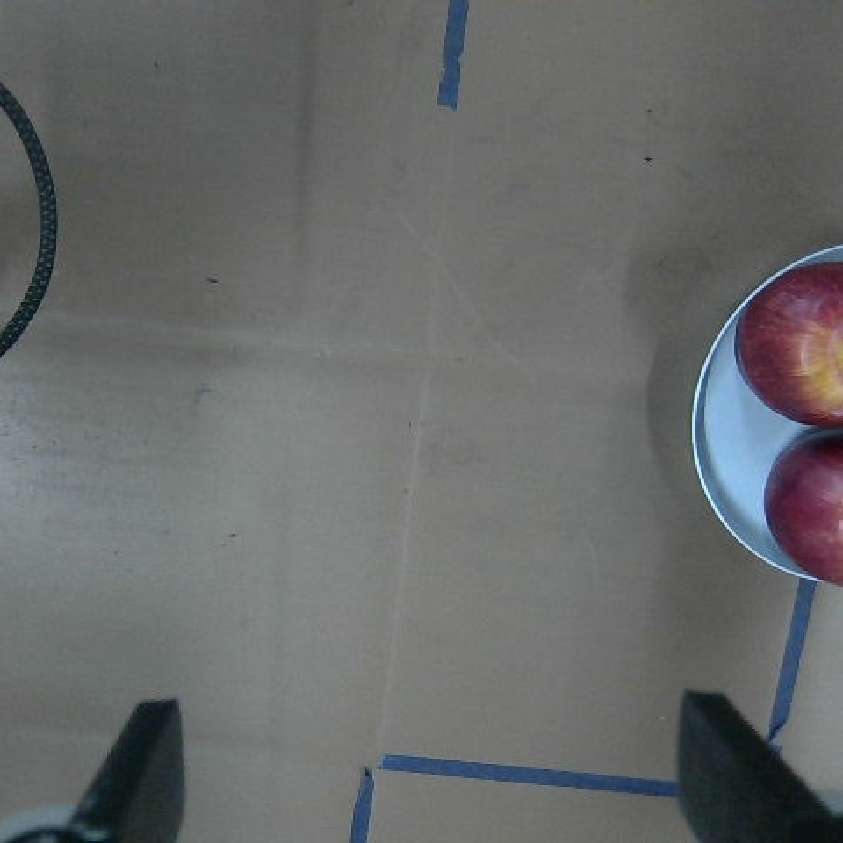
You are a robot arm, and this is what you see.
(1) Which half, top or bottom, does the apple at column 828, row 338 occupy after the frame is given a three-quarter turn anticlockwise?
Solution: Bottom
(2) Would turning the camera to the right make the apple drift toward the edge of the frame?
Solution: No
